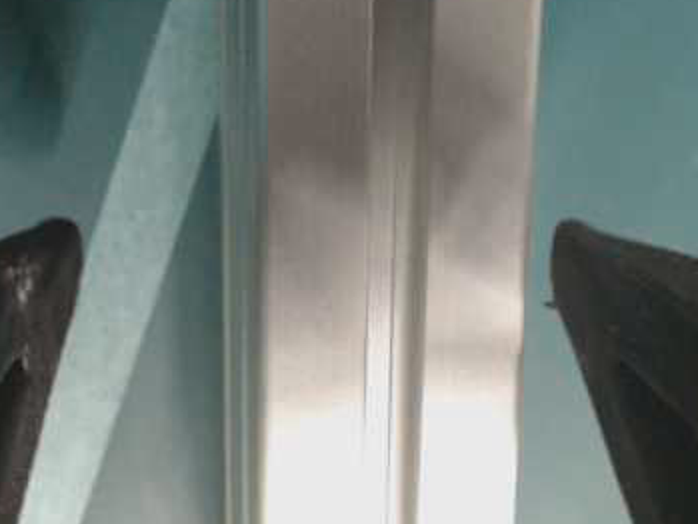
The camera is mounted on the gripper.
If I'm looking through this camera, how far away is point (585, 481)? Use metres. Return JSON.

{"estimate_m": 0.203}

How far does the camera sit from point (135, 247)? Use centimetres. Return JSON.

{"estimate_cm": 18.1}

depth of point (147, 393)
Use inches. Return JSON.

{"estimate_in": 7.4}

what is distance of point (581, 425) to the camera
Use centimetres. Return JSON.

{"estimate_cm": 20.0}

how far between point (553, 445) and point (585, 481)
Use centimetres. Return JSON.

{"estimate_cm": 0.9}

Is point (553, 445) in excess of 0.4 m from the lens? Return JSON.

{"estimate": false}

